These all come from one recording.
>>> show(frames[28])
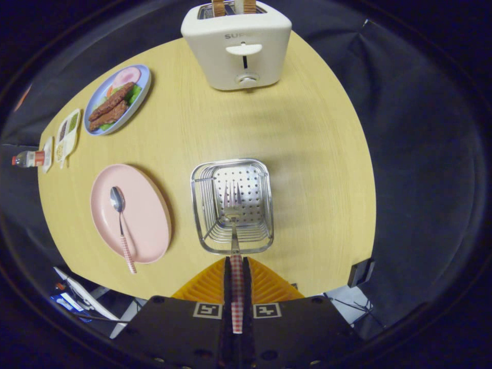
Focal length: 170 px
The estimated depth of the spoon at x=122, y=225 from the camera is 9.7in.
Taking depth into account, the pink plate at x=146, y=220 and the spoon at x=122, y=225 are 2.8in apart.
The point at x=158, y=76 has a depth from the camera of 9.3in.
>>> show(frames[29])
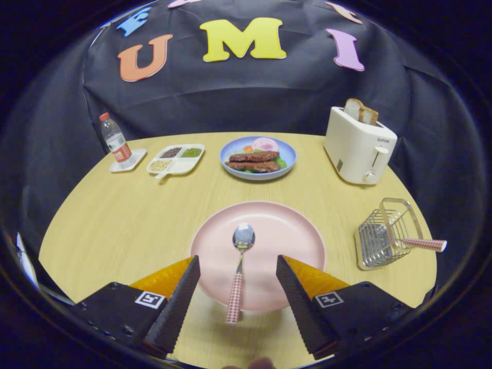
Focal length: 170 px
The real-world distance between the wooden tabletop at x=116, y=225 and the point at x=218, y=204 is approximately 9.7in.
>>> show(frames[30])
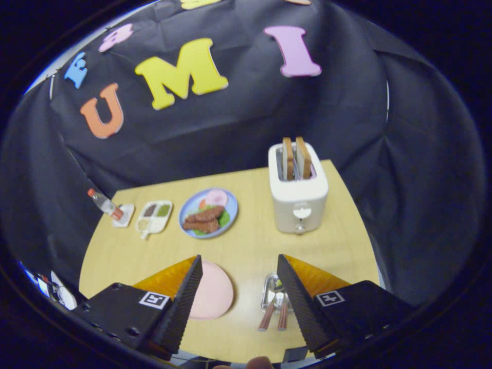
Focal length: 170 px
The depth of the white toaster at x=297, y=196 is 12.3in.
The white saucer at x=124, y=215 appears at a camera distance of 22.3in.
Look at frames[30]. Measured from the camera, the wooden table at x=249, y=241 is 16.8in away.
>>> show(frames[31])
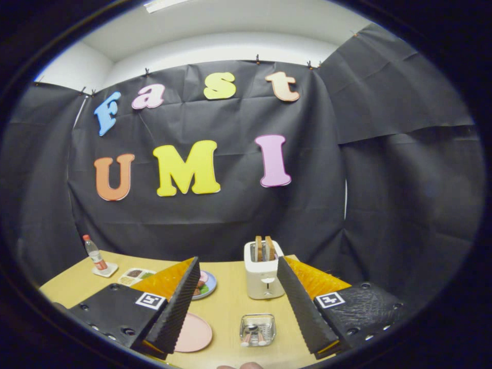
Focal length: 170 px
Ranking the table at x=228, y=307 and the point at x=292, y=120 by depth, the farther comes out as the point at x=292, y=120.
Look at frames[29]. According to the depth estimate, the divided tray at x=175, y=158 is 17.3in from the camera.
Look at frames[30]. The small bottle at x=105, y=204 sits 18.8in from the camera.
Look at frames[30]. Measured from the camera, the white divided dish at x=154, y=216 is 21.2in away.
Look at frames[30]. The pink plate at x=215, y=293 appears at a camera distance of 12.2in.
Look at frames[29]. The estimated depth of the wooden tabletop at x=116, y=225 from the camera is 10.6in.
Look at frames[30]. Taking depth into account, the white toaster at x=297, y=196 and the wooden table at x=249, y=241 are 8.2in apart.
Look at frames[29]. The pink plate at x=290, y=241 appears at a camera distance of 9.4in.
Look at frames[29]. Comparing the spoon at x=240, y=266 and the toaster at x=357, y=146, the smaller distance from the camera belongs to the spoon.
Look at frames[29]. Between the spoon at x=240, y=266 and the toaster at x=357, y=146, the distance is 13.5in.
